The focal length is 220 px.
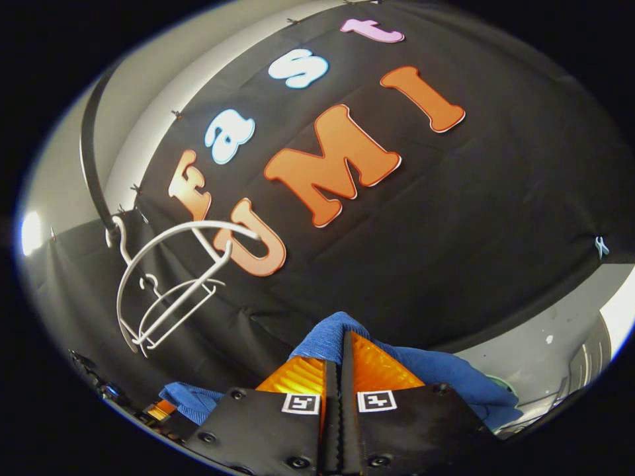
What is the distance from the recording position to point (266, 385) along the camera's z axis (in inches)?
3.03

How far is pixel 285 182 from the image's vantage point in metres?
0.721

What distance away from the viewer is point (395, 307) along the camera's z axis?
83.7 centimetres

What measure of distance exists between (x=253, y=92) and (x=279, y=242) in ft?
2.339

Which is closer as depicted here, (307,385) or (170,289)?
(307,385)

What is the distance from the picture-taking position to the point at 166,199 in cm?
92.3

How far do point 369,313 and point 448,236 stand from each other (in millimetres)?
505

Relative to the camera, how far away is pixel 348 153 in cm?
64.2

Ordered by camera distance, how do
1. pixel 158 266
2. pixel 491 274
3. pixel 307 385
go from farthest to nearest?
pixel 158 266, pixel 491 274, pixel 307 385

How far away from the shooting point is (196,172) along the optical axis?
811 millimetres

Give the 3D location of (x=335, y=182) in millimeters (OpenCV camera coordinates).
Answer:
(56, -212, 686)

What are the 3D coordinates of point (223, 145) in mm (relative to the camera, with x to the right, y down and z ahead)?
(-394, -428, 738)

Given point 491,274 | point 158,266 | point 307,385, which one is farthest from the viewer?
point 158,266

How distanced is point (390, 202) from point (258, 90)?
2.369 feet

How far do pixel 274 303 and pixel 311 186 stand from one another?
25.16 inches

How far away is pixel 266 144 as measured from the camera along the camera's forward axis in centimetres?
69.3

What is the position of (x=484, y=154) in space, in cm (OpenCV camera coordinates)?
(57.7, -34.4, 52.0)

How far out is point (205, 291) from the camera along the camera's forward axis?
38.41 inches

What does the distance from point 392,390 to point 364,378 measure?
0.069ft

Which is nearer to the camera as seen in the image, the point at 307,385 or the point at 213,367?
the point at 307,385

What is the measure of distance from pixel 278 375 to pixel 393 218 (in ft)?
2.241

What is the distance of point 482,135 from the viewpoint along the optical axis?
49.7 cm

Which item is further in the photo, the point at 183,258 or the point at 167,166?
the point at 183,258
